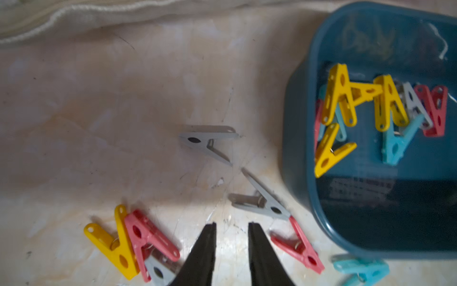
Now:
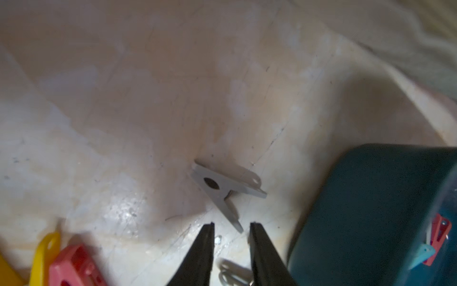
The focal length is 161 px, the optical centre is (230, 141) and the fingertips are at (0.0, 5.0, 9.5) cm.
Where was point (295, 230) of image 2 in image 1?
[279, 154]
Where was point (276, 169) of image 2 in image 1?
[241, 116]
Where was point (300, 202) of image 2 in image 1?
[273, 131]
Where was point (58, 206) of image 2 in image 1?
[118, 190]
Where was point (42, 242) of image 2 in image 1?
[116, 209]
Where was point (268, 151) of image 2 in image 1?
[229, 107]
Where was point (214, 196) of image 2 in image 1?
[201, 148]
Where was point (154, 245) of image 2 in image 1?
[179, 197]
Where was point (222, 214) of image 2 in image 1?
[215, 160]
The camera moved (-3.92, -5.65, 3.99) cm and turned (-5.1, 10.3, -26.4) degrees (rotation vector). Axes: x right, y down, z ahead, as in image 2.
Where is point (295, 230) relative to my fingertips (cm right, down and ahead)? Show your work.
In image 1: (279, 154)
Lens distortion: small
Corrected for the turn = (279, 154) rotated by (5.1, -10.3, 26.4) degrees = (242, 153)
Parallax in y = 153 − 230 = -77 px
Pixels from centre = 153 − 141 = 12 px
Depth = (focal length × move down − pixels from centre × move ahead) / parallax = (161 × (-5.65) − 12 × 3.99) / (-77) = (-909.65 − 47.88) / (-77) = -957.53 / (-77) = 12.4 cm
Right of the camera ≈ 5.0 cm
Down from the camera ≈ 6.4 cm
Offset = (right, down, depth) − fingertips = (5.0, 6.4, 12.4) − (0.0, 5.0, 9.5) = (5.0, 1.4, 2.9) cm
Would closing now pinch that exact spot? no
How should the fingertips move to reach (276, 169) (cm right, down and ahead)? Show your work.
In image 1: (241, 116)
Lens distortion: small
Corrected for the turn = (241, 116) rotated by (5.1, -10.3, 26.4) degrees = (226, 103)
Parallax in y = 103 − 169 = -66 px
Pixels from centre = 103 − 141 = -38 px
Depth = (focal length × move down − pixels from centre × move ahead) / parallax = (161 × (-5.65) − (-38) × 3.99) / (-66) = (-909.65 − (-151.62)) / (-66) = -758.03 / (-66) = 11.5 cm
Right of the camera = (x − centre x) × depth / focal length = (276 − 230) × 11.5 / 161 = 3.3 cm
Down from the camera = (y − centre y) × depth / focal length = (169 − 141) × 11.5 / 161 = 2.0 cm
Offset = (right, down, depth) − fingertips = (3.3, 2.0, 11.5) − (0.0, 5.0, 9.5) = (3.3, -3.0, 2.0) cm
Would closing now pinch that exact spot? no
